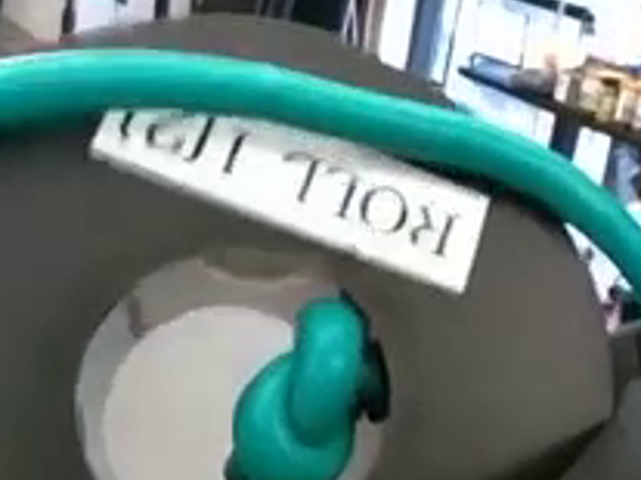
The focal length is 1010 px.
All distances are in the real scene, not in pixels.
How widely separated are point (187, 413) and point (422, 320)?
20 millimetres

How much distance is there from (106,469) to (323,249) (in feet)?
0.078

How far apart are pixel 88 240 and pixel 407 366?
2.7cm

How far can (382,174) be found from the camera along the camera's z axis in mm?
88

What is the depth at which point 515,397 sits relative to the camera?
0.086 meters

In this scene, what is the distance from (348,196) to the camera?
87 millimetres

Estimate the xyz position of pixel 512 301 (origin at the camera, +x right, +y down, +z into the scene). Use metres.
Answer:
(0.017, 0.005, 0.087)

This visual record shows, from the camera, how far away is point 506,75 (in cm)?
292.8

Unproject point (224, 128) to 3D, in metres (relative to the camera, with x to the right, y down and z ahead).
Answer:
(-0.007, -0.009, 0.087)

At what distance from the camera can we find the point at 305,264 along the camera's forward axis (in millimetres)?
86

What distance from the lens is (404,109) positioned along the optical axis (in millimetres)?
87

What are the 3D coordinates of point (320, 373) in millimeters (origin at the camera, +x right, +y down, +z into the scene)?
(0, 11, 83)

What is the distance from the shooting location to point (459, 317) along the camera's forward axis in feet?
0.282

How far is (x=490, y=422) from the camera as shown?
0.085m

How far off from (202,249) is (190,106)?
0.012 metres

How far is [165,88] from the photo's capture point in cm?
8.6
